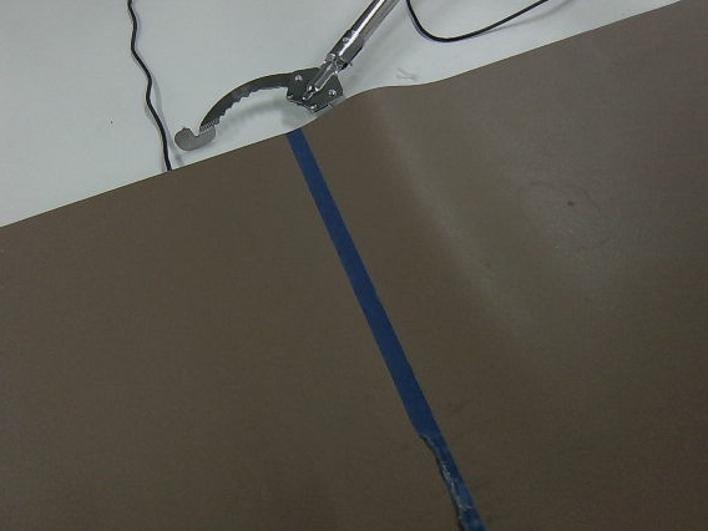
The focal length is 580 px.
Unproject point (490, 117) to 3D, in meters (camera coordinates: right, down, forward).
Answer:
(0.082, -0.089, 0.349)

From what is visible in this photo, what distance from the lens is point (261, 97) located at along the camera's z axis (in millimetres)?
524

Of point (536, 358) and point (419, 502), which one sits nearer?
point (419, 502)

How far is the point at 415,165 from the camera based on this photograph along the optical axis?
13.15 inches

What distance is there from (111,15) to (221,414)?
1.707 feet

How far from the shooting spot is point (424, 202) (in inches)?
12.60

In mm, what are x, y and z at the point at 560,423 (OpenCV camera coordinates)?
(90, 68, 252)

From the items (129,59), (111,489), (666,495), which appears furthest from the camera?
(129,59)

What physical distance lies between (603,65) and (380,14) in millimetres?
233

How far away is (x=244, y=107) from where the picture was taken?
520 mm

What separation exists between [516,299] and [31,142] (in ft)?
1.514

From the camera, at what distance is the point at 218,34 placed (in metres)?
0.583

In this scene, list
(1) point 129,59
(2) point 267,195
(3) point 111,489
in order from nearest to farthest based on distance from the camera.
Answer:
(3) point 111,489, (2) point 267,195, (1) point 129,59

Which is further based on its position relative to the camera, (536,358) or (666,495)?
(536,358)

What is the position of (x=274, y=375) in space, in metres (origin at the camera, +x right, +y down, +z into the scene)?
(-0.038, 0.053, 0.277)

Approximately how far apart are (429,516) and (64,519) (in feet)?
0.517

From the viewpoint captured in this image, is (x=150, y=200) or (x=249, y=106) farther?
(x=249, y=106)

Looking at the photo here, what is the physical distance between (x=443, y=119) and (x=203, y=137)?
0.232 m

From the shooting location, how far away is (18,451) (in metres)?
0.269

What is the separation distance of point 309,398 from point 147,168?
310 millimetres

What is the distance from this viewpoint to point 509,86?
36.1cm

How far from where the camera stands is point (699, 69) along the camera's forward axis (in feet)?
1.164

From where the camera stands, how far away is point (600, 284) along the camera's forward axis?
0.934 feet
